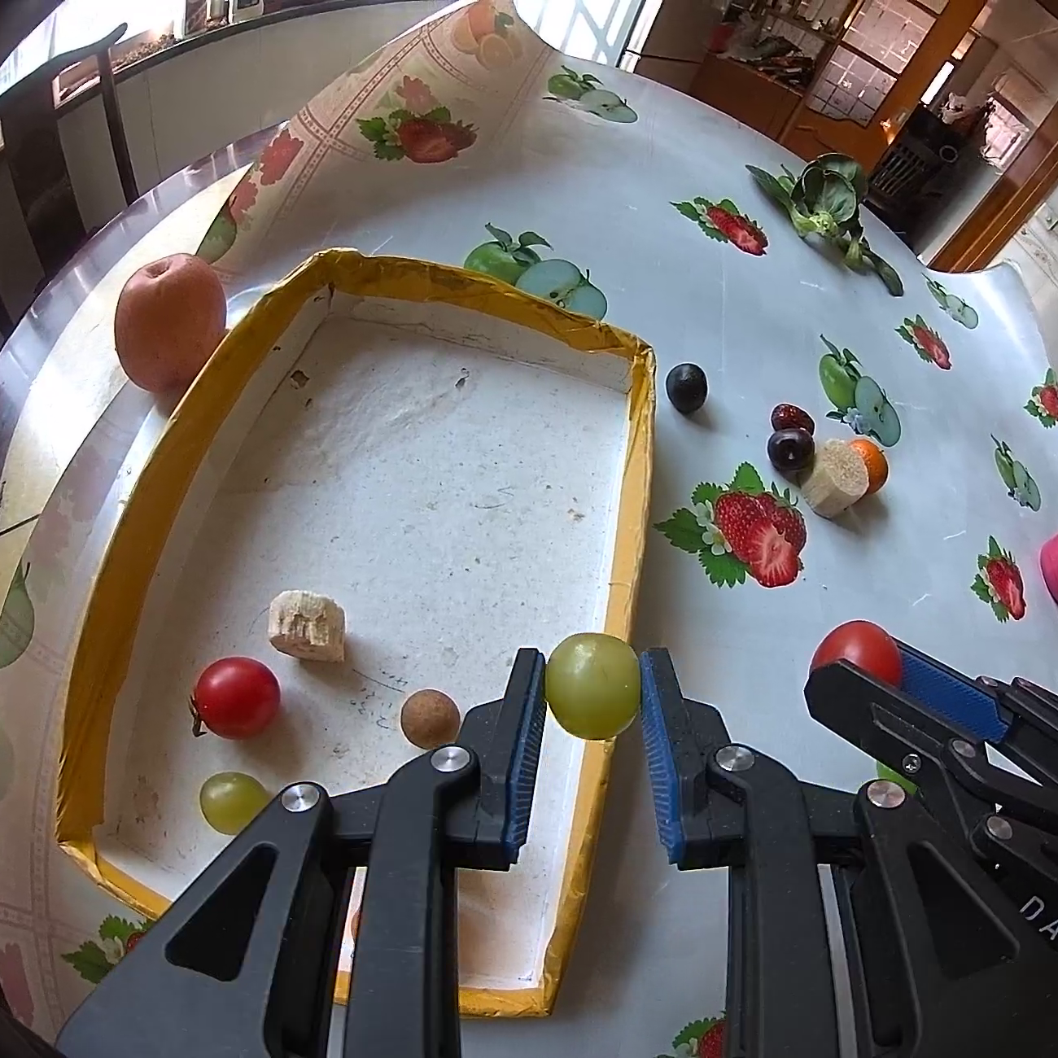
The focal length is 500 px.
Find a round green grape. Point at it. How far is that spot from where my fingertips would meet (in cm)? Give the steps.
Where the fingertips would meet: pixel (590, 664), depth ≈ 13.1 cm
Round green grape: pixel (593, 686), depth ≈ 11.3 cm
Ahead = object depth - fingertip depth = 11.3 - 13.1 = -1.8 cm
Right of the fingertips ≈ 0.1 cm
Down from the fingertips ≈ 0.1 cm
Distance = √(ahead² + right² + down²) = √((-1.8)² + 0.1² + 0.1²) = 1.8 cm
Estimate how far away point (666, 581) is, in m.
0.230
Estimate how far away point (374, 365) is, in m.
0.229
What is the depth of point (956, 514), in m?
0.322
